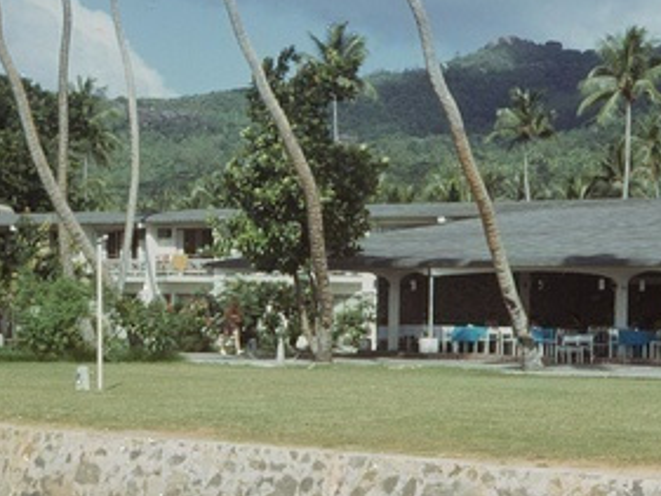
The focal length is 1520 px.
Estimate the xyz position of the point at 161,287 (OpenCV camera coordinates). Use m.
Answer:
(-5.34, 1.27, 47.91)

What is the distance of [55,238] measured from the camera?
185ft

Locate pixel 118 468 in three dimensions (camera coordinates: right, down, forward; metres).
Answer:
(-2.17, 2.27, 15.52)

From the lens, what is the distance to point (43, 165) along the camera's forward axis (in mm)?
35977

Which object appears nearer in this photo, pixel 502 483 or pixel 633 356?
pixel 502 483

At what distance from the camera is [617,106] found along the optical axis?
72.9m

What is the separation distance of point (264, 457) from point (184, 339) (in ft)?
68.9

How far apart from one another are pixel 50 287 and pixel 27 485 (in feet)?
61.6

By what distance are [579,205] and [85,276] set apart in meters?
16.1

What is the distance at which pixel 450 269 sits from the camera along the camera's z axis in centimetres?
3623

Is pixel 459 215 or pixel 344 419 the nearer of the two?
pixel 344 419

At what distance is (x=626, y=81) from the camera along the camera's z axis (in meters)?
69.8

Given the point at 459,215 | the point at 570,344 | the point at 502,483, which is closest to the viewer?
the point at 502,483

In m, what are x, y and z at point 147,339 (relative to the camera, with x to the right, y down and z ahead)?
(-4.09, 2.05, 33.84)

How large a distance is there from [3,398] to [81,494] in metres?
6.58

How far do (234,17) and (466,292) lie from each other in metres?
10.6

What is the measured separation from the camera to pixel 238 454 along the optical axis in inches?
582

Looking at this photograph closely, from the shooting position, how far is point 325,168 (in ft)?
124

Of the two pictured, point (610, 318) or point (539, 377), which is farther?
point (610, 318)

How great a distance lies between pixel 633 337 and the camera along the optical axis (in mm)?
33669

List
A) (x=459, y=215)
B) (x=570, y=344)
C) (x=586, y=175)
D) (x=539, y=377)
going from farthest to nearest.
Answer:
1. (x=586, y=175)
2. (x=459, y=215)
3. (x=570, y=344)
4. (x=539, y=377)

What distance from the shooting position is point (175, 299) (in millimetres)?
48108

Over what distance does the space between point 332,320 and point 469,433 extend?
64.5 ft
